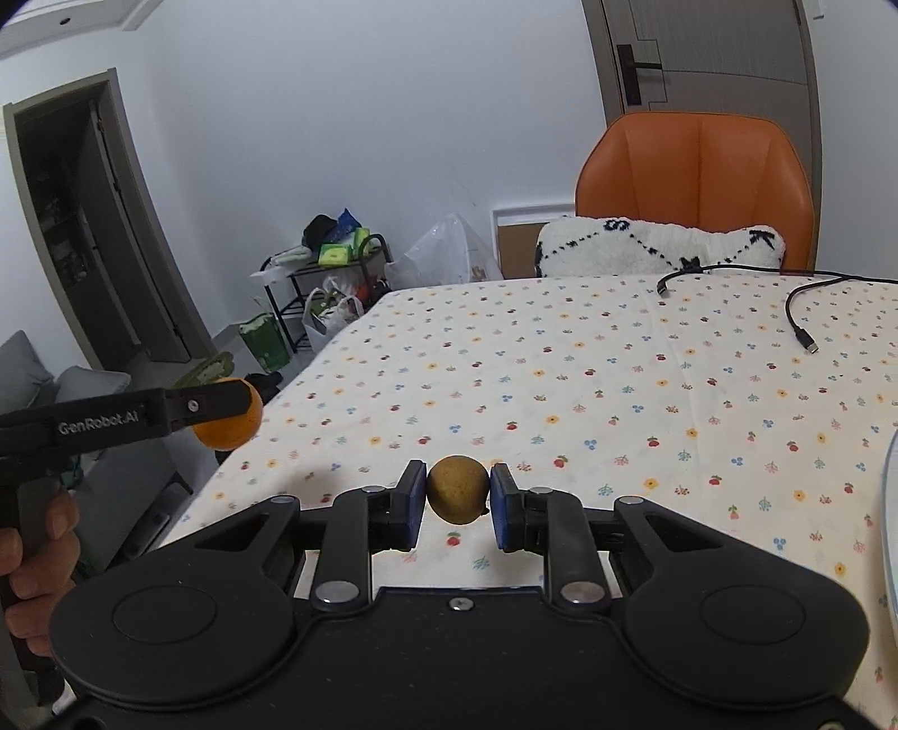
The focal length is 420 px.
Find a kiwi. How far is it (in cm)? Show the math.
Pixel: (456, 480)
Edge pixels: (452, 523), (462, 455)
Size in pixels = √((462 - 452)² + (523 - 455)²) = 69 px
Actual size ≈ 2.2 cm
Depth = focal length × actual size / size in pixels = 420 × 2.2 / 69 = 13.4 cm
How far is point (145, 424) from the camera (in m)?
0.123
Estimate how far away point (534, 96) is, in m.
1.273
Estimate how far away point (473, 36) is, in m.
1.176
